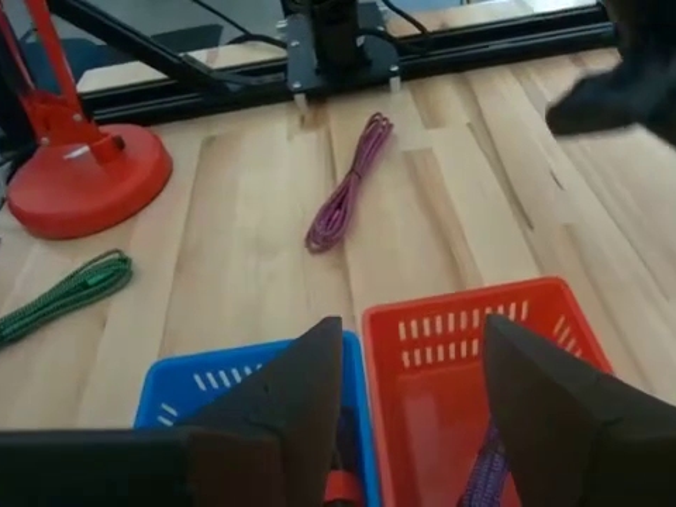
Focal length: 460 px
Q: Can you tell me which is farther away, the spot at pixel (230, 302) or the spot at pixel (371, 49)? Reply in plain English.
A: Between the spot at pixel (230, 302) and the spot at pixel (371, 49), the more distant from the lens is the spot at pixel (371, 49).
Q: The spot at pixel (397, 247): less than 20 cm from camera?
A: No.
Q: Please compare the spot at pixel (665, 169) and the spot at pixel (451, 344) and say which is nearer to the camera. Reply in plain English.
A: Of the spot at pixel (451, 344) and the spot at pixel (665, 169), the one nearer the lens is the spot at pixel (451, 344).
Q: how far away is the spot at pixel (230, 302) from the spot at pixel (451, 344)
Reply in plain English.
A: From the spot at pixel (451, 344) to the spot at pixel (230, 302) it is 16.7 cm.
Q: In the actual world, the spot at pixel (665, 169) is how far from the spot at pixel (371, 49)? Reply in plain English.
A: The segment joining the spot at pixel (665, 169) and the spot at pixel (371, 49) has a length of 32.5 cm.
